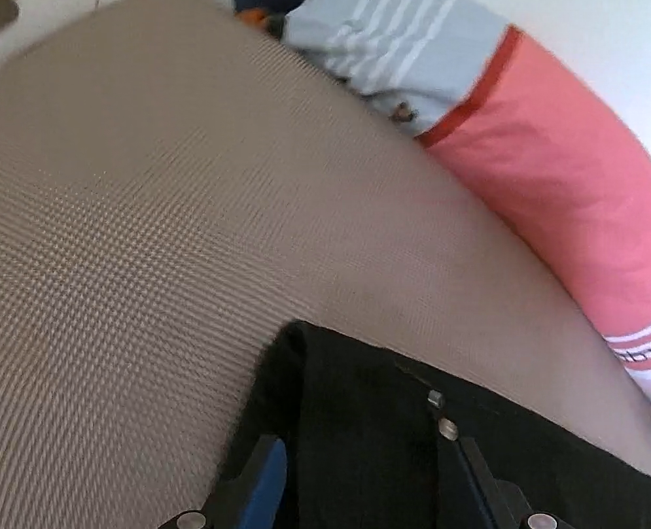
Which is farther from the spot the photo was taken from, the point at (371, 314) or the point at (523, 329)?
The point at (523, 329).
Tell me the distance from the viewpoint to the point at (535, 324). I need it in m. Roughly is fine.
~0.29 m.
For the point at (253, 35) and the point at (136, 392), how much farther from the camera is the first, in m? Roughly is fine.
~0.14 m.
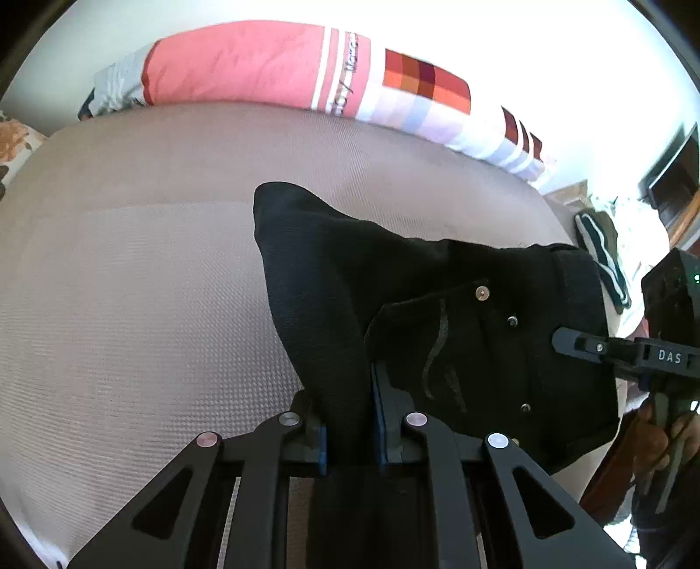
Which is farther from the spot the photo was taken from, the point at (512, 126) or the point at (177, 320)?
The point at (512, 126).
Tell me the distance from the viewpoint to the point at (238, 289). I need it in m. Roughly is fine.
~0.19 m.
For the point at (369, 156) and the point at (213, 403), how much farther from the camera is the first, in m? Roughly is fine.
~0.20 m.
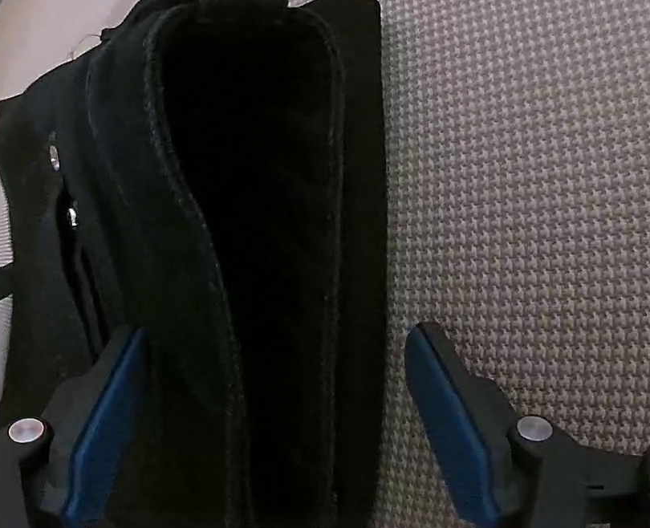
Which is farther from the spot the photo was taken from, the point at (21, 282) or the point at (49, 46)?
The point at (49, 46).
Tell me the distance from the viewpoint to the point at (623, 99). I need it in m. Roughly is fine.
~0.11 m.
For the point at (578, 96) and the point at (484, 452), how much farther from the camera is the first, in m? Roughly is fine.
~0.04 m.
